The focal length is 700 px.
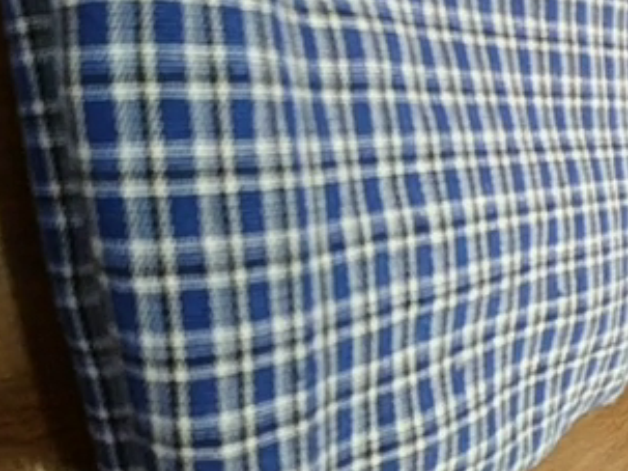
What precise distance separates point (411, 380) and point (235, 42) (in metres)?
0.052

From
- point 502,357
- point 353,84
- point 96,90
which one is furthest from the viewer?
point 502,357

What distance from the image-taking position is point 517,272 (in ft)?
0.340

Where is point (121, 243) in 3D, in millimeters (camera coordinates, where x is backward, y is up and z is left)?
(-65, -1, 18)

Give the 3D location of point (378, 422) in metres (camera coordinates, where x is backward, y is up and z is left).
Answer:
(-0.091, -0.025, -0.009)

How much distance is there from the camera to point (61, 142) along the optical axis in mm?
72

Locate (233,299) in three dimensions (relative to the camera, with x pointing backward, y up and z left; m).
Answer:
(-0.070, -0.007, 0.008)

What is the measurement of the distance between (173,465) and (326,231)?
32 millimetres

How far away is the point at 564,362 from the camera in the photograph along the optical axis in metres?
0.115

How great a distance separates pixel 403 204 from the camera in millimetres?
90

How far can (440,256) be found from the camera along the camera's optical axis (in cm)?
9.4

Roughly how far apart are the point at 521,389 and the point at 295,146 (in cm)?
6.1

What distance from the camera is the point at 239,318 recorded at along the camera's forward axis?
7.1 cm

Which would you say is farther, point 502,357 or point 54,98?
point 502,357

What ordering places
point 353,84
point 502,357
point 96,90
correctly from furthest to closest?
1. point 502,357
2. point 353,84
3. point 96,90

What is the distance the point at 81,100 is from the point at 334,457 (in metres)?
0.054

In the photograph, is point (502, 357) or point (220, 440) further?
point (502, 357)

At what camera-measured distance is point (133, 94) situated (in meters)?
0.062

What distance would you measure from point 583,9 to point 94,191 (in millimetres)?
86

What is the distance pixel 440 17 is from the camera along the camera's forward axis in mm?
94

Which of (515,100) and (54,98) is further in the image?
(515,100)

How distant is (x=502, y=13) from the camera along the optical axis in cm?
10.0
